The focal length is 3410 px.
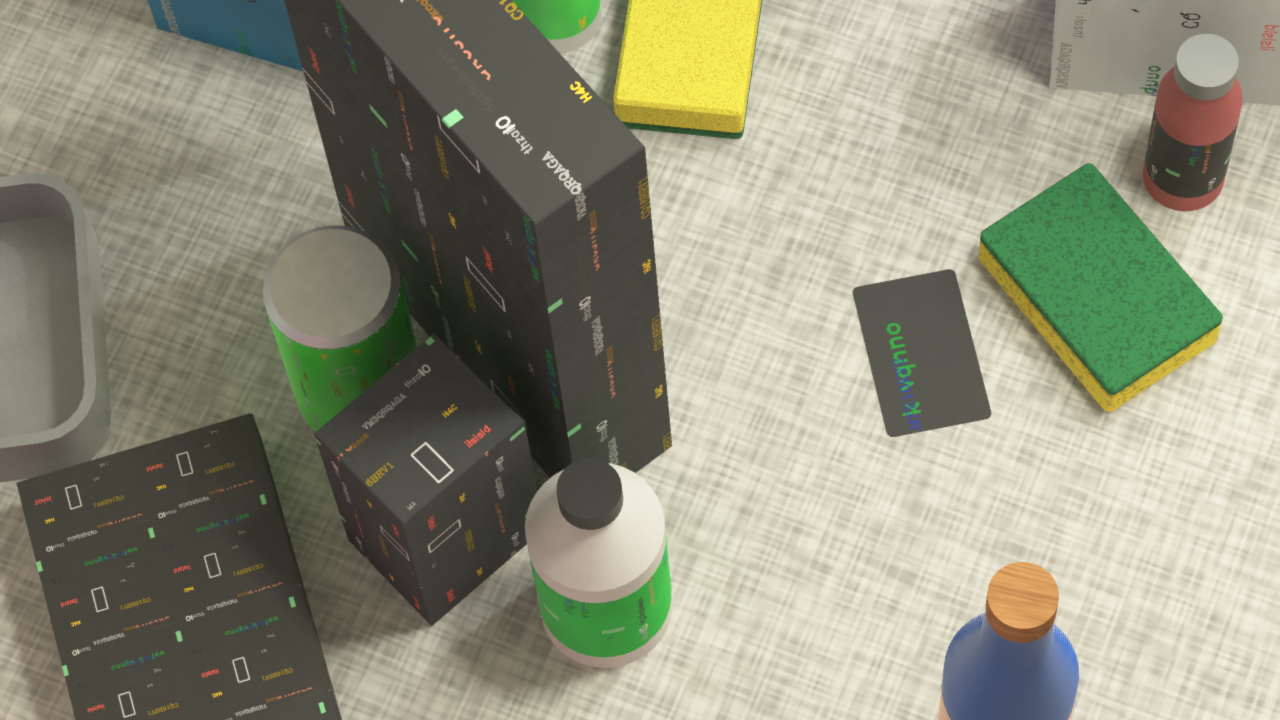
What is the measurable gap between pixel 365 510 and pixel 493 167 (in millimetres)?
244

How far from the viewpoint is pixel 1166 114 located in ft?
5.547

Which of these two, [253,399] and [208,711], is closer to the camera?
[208,711]

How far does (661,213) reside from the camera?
1.775 m

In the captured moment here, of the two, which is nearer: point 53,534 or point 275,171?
point 53,534

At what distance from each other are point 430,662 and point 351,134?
0.265 metres

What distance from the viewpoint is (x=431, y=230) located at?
5.226 ft

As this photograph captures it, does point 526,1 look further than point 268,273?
Yes

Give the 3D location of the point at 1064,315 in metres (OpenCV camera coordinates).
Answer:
(0.213, -0.022, 1.709)

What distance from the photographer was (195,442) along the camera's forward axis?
1.693 meters

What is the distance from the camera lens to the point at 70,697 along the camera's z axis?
5.375 ft

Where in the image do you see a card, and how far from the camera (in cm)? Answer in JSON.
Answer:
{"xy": [921, 353], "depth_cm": 173.3}

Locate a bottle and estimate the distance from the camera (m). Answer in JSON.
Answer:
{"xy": [1012, 654], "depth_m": 1.452}

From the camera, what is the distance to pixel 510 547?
1685 mm

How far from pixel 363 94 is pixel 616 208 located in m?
0.148

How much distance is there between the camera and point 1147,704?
164.9cm

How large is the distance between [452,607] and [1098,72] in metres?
0.438

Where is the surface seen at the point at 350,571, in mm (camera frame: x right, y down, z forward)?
(-144, 105, 1697)

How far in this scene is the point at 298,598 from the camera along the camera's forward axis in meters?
1.655
